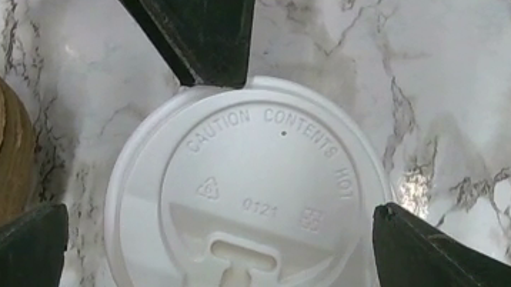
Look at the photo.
**Question:** What lateral offset separates the round white plastic lid near (246, 192) from the gripper's fingertips (centimeters)?
**Answer:** 0.8cm right

**Question:** Distance from the jaw tips to the round white plastic lid near (246, 192) along the approach axis (centimeters)?
**Answer:** 1.5cm

